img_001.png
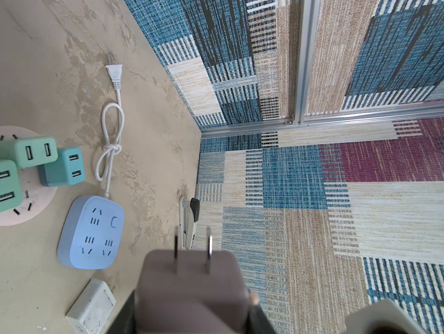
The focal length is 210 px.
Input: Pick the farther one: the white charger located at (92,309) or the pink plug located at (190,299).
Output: The white charger
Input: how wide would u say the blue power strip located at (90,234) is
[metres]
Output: About 0.099 m
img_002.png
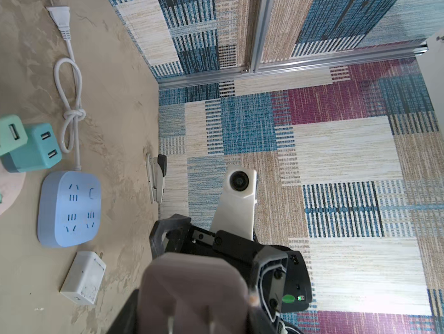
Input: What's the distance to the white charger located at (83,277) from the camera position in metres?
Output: About 0.314 m
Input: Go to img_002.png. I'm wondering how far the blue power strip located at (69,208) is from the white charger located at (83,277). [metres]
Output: About 0.103 m
